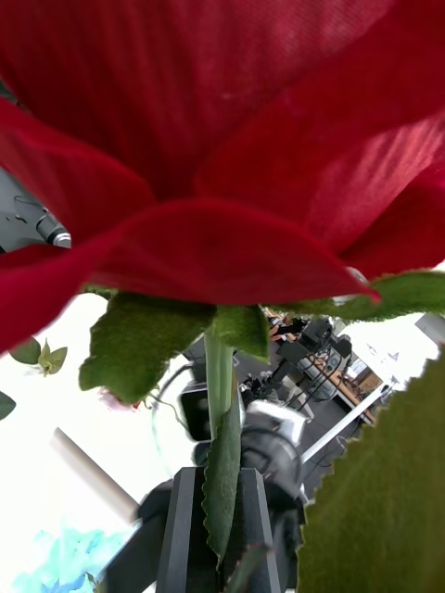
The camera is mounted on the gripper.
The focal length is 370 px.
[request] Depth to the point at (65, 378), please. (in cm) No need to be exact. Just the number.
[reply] 63
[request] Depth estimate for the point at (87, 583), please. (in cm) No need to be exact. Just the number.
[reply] 40
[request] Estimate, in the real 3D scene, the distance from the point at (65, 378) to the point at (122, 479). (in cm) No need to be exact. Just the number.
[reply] 20
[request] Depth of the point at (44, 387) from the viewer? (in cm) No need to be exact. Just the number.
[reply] 58
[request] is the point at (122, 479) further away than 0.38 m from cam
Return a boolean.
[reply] true
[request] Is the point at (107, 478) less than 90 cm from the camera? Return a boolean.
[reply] true
